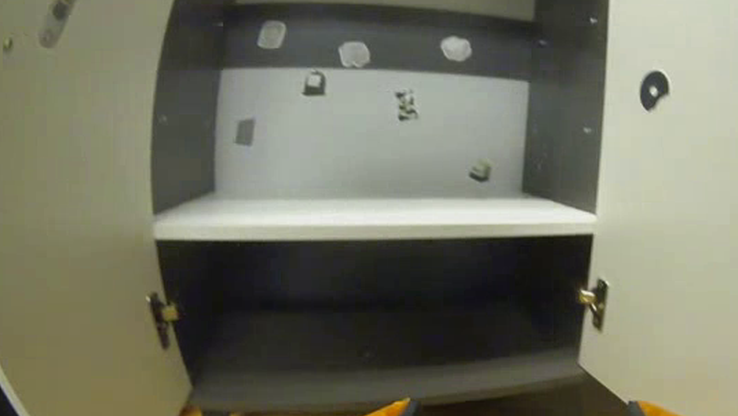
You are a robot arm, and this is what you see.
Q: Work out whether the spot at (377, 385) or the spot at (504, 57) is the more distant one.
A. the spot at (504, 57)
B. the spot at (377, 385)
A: A
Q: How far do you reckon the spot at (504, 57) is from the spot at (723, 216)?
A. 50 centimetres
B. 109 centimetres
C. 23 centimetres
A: A
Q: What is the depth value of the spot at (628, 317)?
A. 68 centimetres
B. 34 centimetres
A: B
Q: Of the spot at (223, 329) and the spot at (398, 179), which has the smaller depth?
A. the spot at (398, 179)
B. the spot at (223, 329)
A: B
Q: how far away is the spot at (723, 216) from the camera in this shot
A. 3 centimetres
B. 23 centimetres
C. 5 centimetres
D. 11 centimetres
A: B
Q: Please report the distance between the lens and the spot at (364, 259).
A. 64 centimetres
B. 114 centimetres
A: A
